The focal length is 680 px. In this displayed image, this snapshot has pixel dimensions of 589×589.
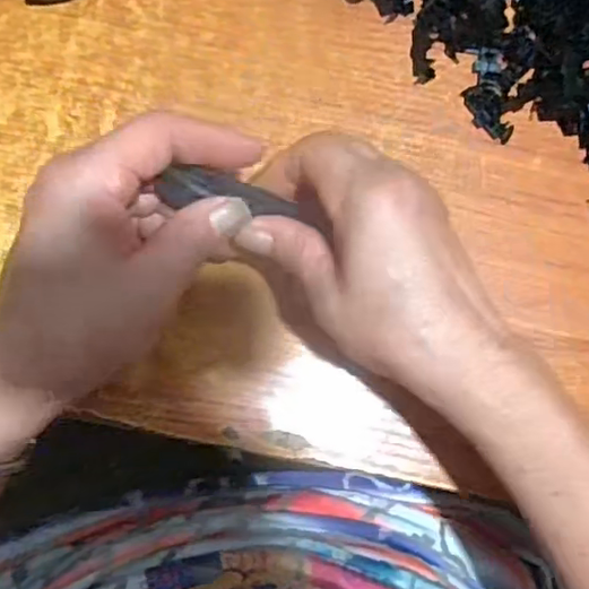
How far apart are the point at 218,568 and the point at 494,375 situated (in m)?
0.18

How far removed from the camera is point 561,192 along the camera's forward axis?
365mm

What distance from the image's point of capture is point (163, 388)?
339mm

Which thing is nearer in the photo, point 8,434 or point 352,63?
point 8,434

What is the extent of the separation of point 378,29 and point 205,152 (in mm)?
146

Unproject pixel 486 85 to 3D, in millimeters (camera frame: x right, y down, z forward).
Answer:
(104, -112, 364)

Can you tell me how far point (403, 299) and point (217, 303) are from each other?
0.12 m

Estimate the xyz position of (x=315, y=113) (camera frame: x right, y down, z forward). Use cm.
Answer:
(1.2, -9.5, 35.9)

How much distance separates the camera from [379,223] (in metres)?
0.26

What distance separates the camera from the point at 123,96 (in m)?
0.36

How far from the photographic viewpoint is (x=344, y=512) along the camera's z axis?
0.40 m

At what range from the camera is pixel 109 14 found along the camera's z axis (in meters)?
0.36

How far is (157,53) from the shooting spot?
35.9cm

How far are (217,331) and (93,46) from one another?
16.0cm

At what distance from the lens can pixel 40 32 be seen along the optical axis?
355mm

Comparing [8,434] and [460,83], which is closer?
[8,434]

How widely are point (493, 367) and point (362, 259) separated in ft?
0.22

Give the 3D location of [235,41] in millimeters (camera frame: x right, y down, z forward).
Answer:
(-30, -133, 363)

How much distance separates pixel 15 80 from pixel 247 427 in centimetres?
21.0

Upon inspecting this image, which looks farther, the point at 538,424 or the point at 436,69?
the point at 436,69

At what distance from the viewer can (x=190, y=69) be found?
0.36 metres
